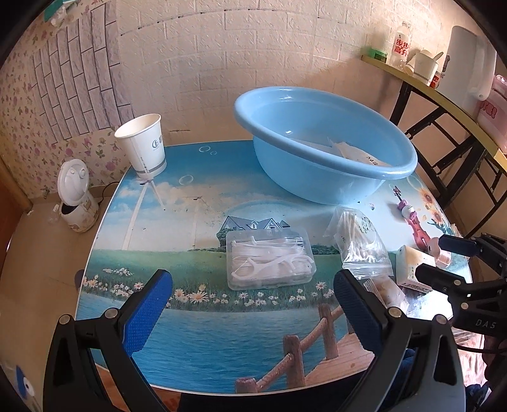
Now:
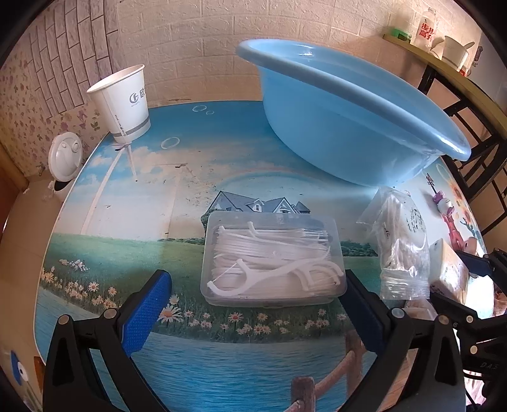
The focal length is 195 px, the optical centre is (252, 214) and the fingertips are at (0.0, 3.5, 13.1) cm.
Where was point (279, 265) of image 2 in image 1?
[273, 259]
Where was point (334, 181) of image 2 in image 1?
[308, 204]
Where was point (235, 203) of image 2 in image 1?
[239, 224]
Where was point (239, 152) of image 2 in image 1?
[239, 186]
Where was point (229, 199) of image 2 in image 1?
[234, 221]
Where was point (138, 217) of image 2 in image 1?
[171, 236]
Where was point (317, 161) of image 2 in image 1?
[295, 191]
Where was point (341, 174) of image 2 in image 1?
[312, 198]
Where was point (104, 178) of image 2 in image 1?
[136, 207]
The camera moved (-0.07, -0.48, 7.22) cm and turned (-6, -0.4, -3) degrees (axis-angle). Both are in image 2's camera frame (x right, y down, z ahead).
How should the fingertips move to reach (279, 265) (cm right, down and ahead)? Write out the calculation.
In image 1: (273, 259)
Lens distortion: small
With the camera's turn undone = (273, 259) rotated by (6, 0.4, 3) degrees = (272, 239)
Parallax in y = 239 - 265 = -26 px
Pixels from centre = 239 - 214 = 25 px
Depth = (focal length * move down - pixels from centre * move ahead) / parallax = (195 * (-0.48) - 25 * 7.22) / (-26) = (-93.6 - 180.5) / (-26) = -274.1 / (-26) = 10.5 cm
Right of the camera = (x - centre x) * depth / focal length = (279 - 252) * 10.5 / 195 = 1.5 cm
Down from the camera = (y - centre y) * depth / focal length = (265 - 214) * 10.5 / 195 = 2.7 cm
From the fingertips = (right, down, depth) - fingertips = (1.5, 2.7, 10.5) - (0.0, 3.5, 13.1) = (1.5, -0.8, -2.6) cm
Between the fingers? maybe
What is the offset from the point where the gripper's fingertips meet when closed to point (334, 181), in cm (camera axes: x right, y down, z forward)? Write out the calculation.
In image 1: (308, 204)
Lens distortion: too large to triangulate
Depth: about 16.5 cm
Right of the camera: about 7.4 cm
Down from the camera: about -3.0 cm
From the fingertips = (right, down, depth) - fingertips = (7.4, -3.0, 16.5) - (0.0, 3.5, 13.1) = (7.4, -6.5, 3.4) cm
Between the fingers? no
